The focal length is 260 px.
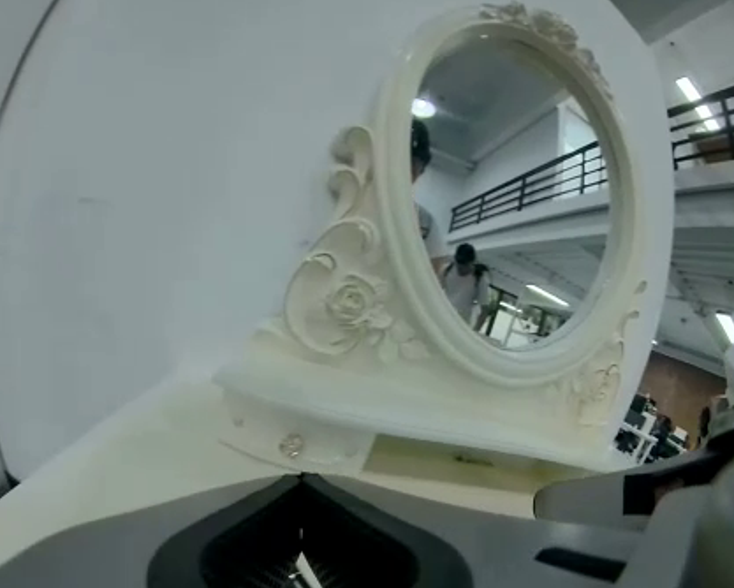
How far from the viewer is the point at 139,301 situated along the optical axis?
329 millimetres

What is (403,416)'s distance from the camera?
0.908 ft

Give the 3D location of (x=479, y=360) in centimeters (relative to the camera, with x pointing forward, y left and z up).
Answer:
(38.5, -16.8, -9.2)

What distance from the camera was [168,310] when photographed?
340 millimetres

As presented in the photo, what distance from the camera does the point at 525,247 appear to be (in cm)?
403.7

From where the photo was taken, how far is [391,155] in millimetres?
351

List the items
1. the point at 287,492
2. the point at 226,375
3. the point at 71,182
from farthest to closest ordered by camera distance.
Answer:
the point at 71,182 → the point at 226,375 → the point at 287,492

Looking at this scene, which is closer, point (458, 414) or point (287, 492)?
point (287, 492)

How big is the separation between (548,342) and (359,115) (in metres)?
0.468

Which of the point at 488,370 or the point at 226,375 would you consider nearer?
the point at 226,375

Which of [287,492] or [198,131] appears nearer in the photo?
[287,492]

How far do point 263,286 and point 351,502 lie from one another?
0.339m

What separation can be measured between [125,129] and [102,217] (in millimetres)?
158

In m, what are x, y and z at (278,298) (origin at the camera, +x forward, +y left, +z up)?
(0.369, 0.125, -0.004)

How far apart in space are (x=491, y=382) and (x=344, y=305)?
10.29 inches

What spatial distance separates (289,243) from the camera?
1.203ft

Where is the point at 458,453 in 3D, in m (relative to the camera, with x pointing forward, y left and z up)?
(0.393, -0.162, -0.252)

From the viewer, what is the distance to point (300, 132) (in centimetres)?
35.9

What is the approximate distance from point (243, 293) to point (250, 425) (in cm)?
20.0

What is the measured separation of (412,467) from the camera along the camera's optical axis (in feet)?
1.083

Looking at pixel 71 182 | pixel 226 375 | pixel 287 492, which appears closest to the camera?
pixel 287 492

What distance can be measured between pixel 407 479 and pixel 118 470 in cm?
33.2

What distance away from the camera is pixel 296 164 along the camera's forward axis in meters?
0.363
